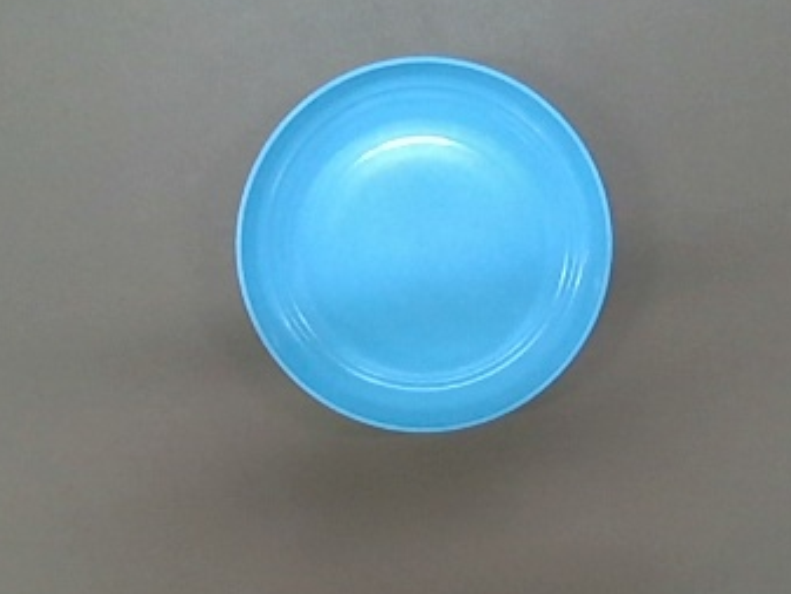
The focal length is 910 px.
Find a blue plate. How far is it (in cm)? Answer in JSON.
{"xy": [426, 224], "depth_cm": 49.3}
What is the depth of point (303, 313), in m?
0.502
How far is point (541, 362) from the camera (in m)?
0.499
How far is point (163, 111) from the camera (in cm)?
48.0
